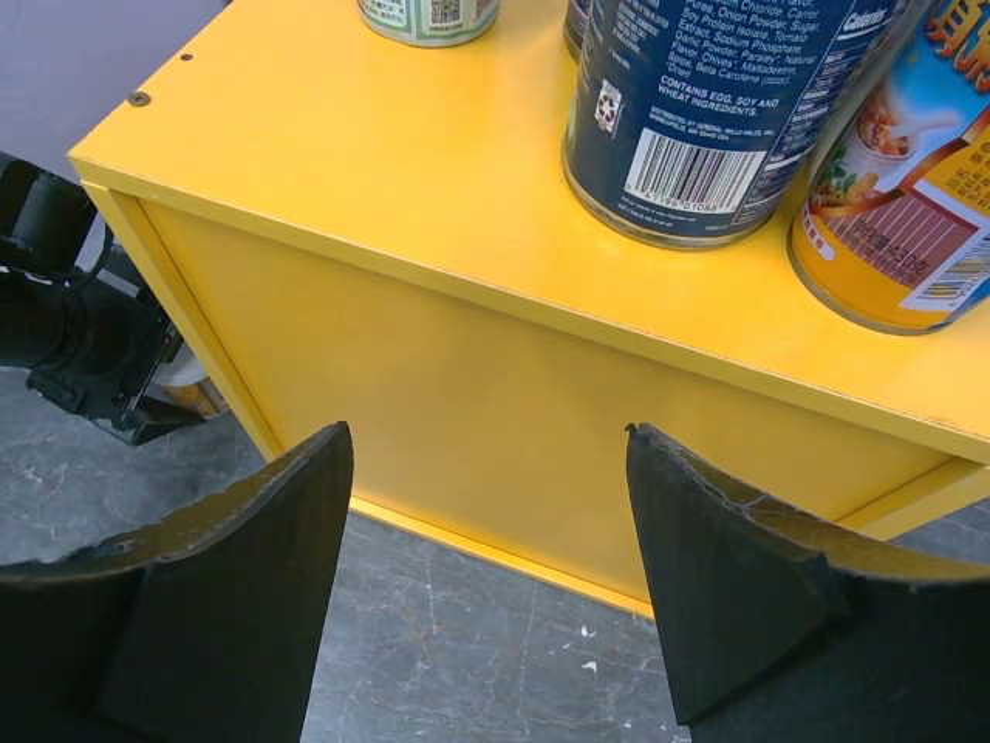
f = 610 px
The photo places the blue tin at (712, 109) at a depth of 165 millimeters.
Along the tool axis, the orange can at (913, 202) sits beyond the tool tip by 61 millimeters.
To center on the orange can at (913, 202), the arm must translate right.
